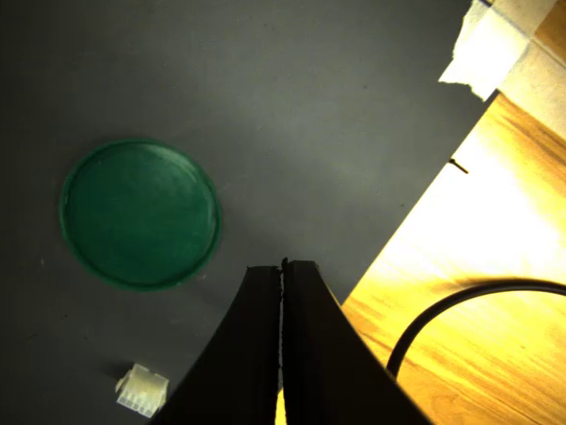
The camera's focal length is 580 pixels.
viewer distance to the point at column 362, row 318: 33.7 cm
the point at column 410, row 382 distance from lens: 36.1 cm
small white terminal (x, y): column 141, row 390
